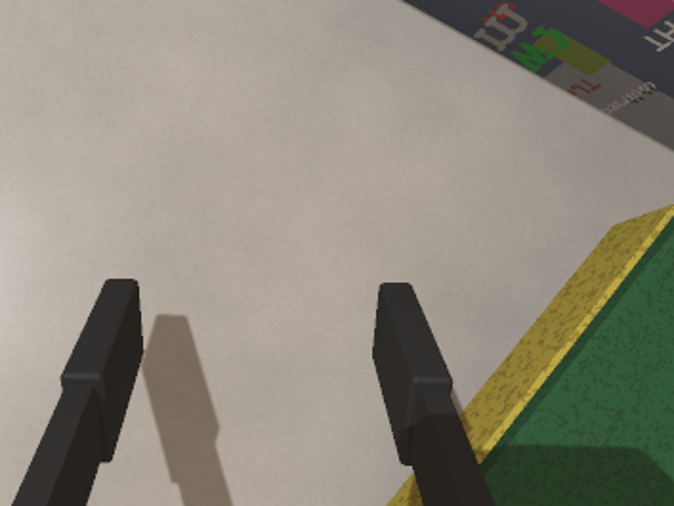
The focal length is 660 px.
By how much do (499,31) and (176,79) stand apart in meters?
0.073

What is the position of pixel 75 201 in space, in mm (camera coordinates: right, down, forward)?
(-52, -10, 128)

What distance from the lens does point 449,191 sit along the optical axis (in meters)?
0.152

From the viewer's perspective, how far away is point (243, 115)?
0.142 metres

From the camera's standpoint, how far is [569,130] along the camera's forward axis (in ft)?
0.537

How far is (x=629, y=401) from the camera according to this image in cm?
12.1

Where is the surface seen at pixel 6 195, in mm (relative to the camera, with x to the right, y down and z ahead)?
(-65, -11, 124)

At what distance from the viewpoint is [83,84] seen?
0.133 metres

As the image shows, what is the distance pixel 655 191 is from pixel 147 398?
127 mm

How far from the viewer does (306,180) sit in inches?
5.61

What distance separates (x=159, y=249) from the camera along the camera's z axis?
5.15 inches

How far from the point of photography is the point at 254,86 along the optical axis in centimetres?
14.4
